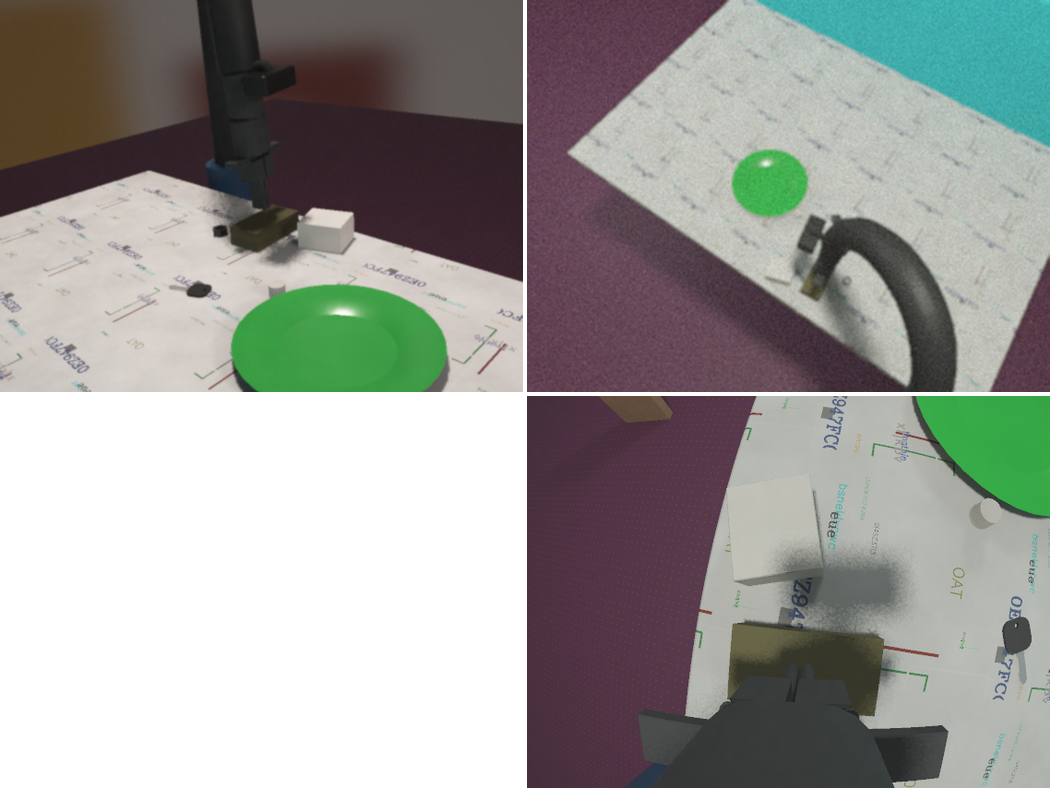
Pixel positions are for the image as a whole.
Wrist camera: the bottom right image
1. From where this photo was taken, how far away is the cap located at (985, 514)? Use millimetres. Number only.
169
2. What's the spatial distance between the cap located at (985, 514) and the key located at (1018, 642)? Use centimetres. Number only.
9.7
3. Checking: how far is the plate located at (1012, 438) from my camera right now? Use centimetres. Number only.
18.2
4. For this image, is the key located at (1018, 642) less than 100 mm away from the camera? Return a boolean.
false
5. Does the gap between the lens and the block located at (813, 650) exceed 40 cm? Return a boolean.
false
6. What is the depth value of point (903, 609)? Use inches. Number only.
7.5
